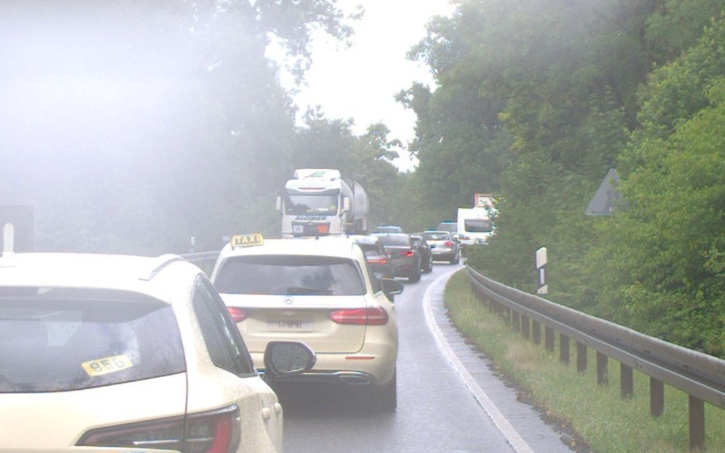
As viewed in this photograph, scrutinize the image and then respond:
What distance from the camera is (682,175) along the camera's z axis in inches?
1365

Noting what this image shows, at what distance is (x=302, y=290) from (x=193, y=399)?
40.0 ft

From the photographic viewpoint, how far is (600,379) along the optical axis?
21.8 metres

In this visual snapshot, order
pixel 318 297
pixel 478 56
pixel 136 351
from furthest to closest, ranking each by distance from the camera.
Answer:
pixel 478 56, pixel 318 297, pixel 136 351

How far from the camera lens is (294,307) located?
744 inches

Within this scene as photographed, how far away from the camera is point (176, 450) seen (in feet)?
22.5

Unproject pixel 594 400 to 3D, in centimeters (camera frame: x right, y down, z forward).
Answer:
(189, 141, 1908)

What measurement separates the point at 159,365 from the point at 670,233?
24.7 meters

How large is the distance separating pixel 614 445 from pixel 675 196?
17.1 m

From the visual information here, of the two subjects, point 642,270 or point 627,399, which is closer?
point 627,399

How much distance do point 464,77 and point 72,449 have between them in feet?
173

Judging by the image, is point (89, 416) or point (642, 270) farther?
point (642, 270)

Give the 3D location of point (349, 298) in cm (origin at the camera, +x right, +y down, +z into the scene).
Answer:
(-11, 58, 1896)

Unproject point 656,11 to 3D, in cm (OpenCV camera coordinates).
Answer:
(720, -523, 5718)

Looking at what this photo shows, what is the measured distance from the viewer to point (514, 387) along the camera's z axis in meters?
23.3

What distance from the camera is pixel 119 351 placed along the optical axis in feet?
24.9

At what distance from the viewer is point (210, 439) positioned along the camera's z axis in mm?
6893

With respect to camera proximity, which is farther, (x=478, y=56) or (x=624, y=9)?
(x=478, y=56)

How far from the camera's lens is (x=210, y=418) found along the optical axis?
6.87 m

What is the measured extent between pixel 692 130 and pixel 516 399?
53.0ft

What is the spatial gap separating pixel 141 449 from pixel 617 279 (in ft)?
105

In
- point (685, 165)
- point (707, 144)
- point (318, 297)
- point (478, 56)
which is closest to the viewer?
point (318, 297)

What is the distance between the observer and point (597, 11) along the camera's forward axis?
5597 centimetres
